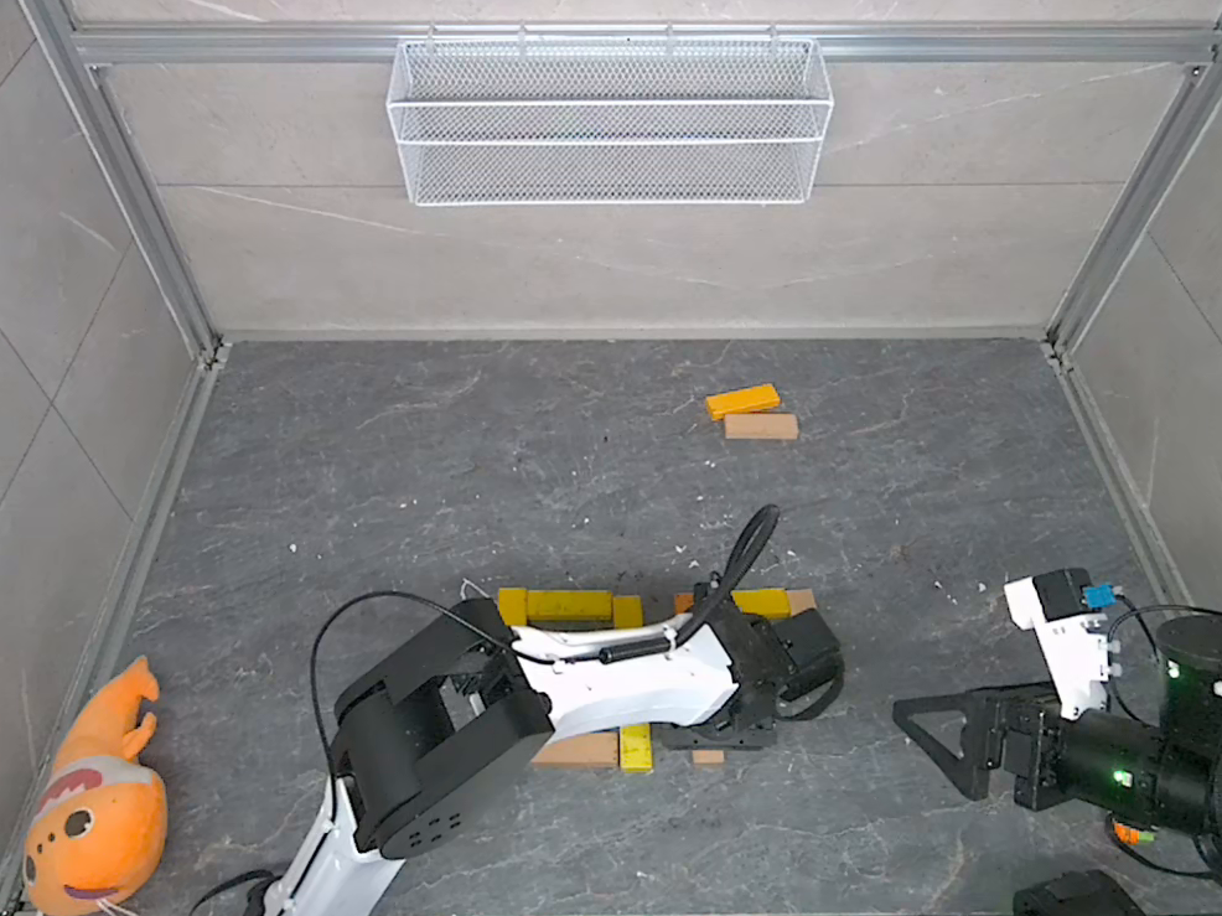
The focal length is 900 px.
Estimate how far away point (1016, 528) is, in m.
1.048
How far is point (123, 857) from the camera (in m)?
0.739
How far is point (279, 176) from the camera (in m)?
1.073
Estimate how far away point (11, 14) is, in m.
0.869
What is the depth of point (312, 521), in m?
1.052
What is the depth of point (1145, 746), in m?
0.532
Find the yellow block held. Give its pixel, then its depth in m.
(543, 606), 0.962 m
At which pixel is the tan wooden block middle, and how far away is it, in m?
(744, 427), 1.122 m
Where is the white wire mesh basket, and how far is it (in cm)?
(733, 134), 89.8 cm
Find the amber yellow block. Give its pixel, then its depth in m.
(764, 397), 1.162 m
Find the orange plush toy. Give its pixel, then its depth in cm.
(98, 828), 74.0 cm
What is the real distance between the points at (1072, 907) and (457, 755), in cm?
49.6
